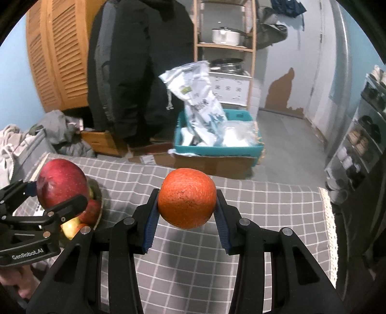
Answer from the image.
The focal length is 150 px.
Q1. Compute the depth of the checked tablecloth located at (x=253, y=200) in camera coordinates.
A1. 35.4 cm from the camera.

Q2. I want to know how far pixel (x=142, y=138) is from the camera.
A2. Somewhere near 91.4 cm.

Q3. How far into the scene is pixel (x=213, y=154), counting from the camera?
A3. 55.6 cm, roughly.

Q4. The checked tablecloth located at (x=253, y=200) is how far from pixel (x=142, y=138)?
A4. About 75.8 cm, straight-line.

